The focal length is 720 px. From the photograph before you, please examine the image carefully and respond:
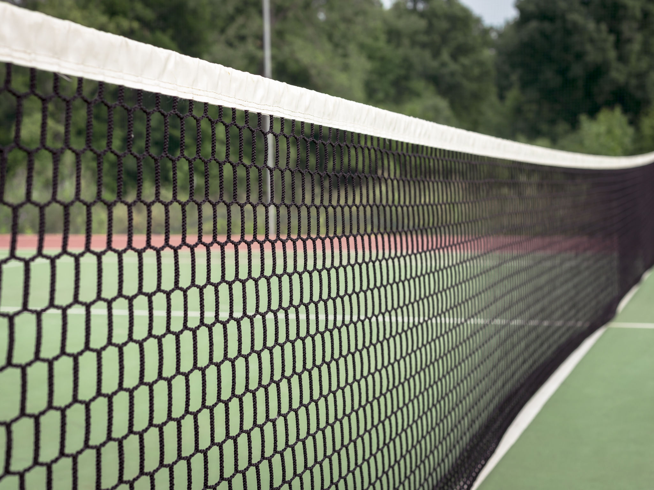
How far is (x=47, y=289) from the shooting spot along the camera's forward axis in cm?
695

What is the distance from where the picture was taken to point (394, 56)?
1028 inches

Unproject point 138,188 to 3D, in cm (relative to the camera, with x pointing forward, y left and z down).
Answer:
(109, 29, -9)

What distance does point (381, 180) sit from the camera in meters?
1.78

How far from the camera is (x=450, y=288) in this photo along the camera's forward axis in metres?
2.30

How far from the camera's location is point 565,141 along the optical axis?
65.2 ft

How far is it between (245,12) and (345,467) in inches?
718

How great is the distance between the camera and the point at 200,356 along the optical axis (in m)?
3.92

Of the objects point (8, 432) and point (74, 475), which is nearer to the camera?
point (8, 432)

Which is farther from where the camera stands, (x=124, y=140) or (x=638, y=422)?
(x=124, y=140)

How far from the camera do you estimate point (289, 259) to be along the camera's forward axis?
837 cm

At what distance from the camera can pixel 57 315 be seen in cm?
512

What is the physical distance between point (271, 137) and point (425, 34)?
747 inches

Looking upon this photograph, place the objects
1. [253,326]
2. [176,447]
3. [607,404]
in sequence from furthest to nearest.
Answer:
1. [607,404]
2. [176,447]
3. [253,326]

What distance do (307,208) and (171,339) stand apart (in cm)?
300

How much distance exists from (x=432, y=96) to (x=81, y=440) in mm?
24353

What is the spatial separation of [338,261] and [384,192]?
3543mm

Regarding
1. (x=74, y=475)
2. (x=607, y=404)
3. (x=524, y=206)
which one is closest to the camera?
(x=74, y=475)

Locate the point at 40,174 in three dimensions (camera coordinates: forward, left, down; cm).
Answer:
(1573, 626, -154)

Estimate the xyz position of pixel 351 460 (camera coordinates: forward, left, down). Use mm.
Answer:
(2348, -80, 704)

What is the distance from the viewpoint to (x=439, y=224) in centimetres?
246

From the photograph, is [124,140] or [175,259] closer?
[175,259]

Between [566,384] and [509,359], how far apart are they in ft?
1.46
